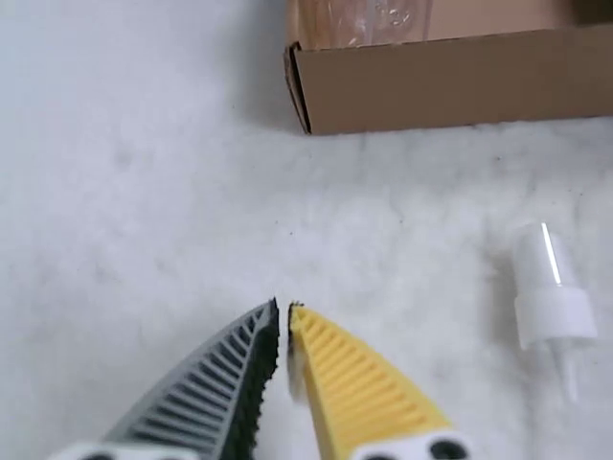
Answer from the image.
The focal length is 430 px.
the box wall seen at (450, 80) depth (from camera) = 163 millimeters
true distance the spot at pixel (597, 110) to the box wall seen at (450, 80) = 69 millimeters
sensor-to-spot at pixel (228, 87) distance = 217 millimeters
